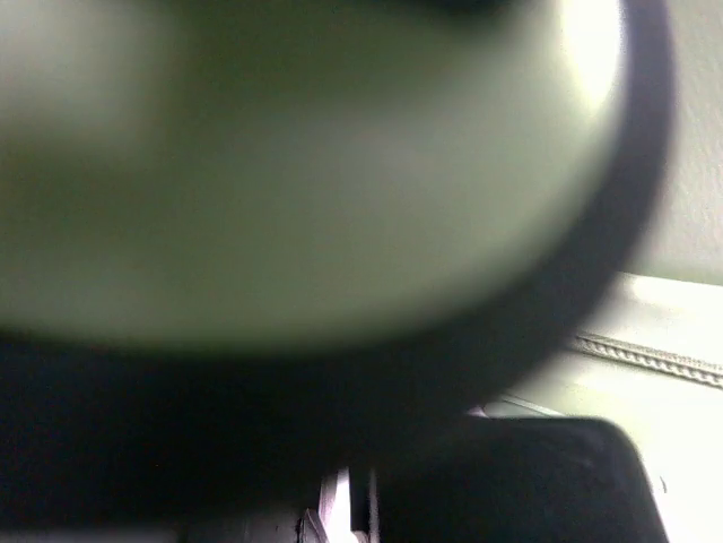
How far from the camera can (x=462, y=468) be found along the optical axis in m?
0.031

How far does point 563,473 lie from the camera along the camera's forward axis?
0.099 feet

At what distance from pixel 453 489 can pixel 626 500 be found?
0.011 metres

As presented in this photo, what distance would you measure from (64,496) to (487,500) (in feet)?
0.096

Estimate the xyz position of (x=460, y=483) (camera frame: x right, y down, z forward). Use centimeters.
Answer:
(0.7, 1.4, 3.0)

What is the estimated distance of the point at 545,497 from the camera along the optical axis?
0.029 metres

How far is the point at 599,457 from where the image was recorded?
0.101 ft

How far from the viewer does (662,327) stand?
218 millimetres

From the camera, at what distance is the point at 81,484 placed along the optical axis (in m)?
0.030

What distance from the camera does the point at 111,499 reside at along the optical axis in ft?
0.097

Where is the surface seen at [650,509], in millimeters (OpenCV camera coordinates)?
(19, 15, 29)

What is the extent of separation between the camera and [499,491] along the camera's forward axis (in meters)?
0.029

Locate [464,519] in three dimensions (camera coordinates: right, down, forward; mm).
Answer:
(7, 16, 29)

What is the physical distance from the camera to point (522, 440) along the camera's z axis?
3.2 cm
